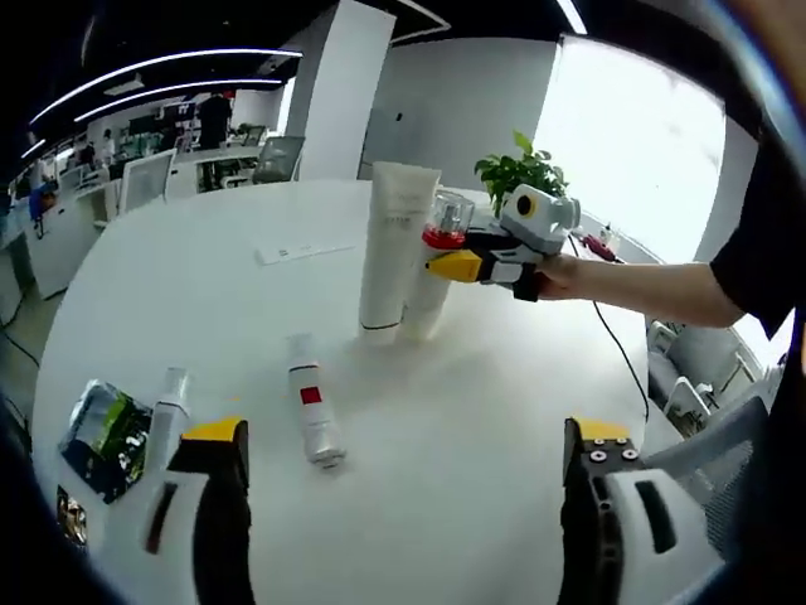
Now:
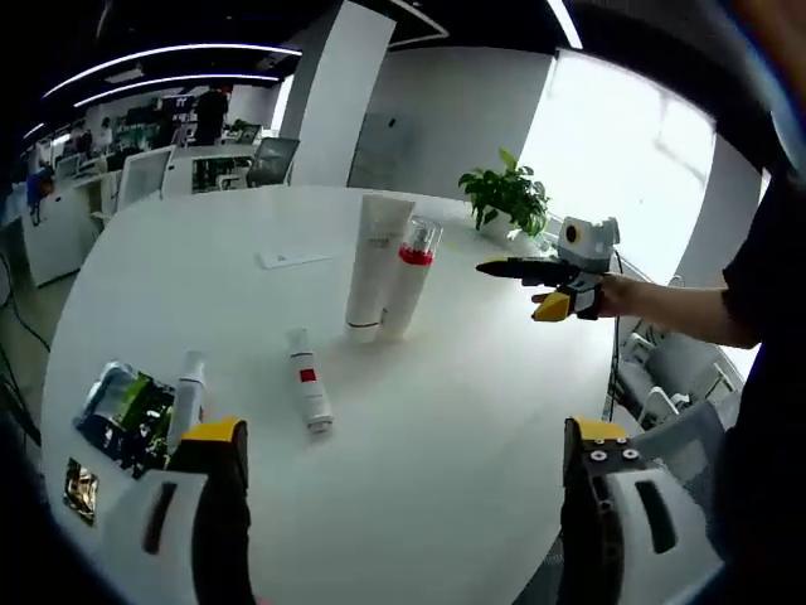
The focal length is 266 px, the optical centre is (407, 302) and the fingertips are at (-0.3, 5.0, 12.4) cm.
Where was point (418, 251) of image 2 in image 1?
[445, 232]
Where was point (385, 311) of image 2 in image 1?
[407, 308]
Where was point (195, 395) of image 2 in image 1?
[173, 422]
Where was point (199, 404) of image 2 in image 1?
[179, 432]
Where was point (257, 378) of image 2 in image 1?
[252, 396]
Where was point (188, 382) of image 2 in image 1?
[166, 406]
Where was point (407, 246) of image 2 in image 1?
[432, 227]
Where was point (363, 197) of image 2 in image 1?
[376, 172]
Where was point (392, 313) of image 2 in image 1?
[414, 309]
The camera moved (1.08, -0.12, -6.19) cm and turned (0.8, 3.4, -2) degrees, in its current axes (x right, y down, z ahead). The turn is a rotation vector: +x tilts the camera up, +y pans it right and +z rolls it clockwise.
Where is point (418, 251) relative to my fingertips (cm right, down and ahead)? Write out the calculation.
In image 1: (445, 232)
Lens distortion: too large to triangulate
Depth: about 30.8 cm
Right of the camera = (x - centre x) * depth / focal length = (418 - 407) * 30.8 / 266 = 1.3 cm
Down from the camera = (y - centre y) * depth / focal length = (251 - 302) * 30.8 / 266 = -5.9 cm
Offset = (right, down, depth) - fingertips = (1.3, -5.9, 30.8) - (-0.3, 5.0, 12.4) = (1.6, -10.9, 18.4) cm
Between the fingers? no
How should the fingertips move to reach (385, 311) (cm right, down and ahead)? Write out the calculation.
In image 1: (407, 308)
Lens distortion: small
With the camera's turn undone = (407, 308) rotated by (-0.8, -3.4, 2) degrees = (391, 311)
Shift in x = 391 - 385 = 6 px, too small to triangulate
Depth: about 33.7 cm
Right of the camera = (x - centre x) * depth / focal length = (385 - 407) * 33.7 / 266 = -2.8 cm
Down from the camera = (y - centre y) * depth / focal length = (311 - 302) * 33.7 / 266 = 1.1 cm
Offset = (right, down, depth) - fingertips = (-2.8, 1.1, 33.7) - (-0.3, 5.0, 12.4) = (-2.5, -3.9, 21.3) cm
Between the fingers? no
